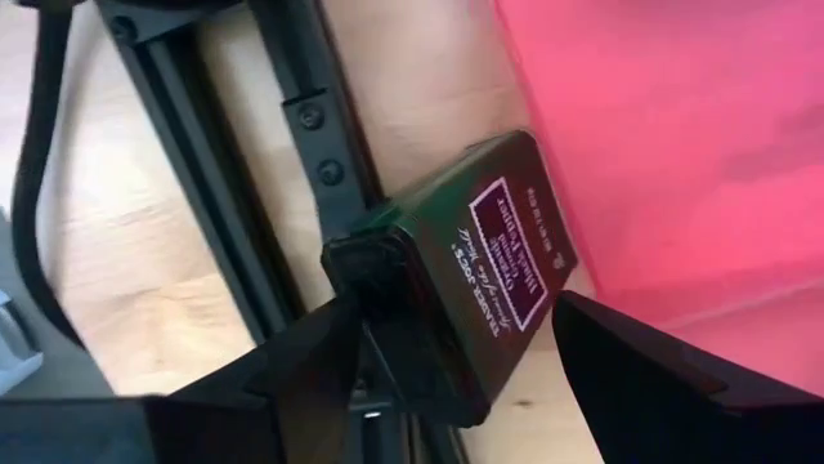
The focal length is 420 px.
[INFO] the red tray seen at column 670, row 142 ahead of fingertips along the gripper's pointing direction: 0.062 metres
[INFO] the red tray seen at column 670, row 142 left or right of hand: right
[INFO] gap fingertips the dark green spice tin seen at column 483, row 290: 0.009 metres
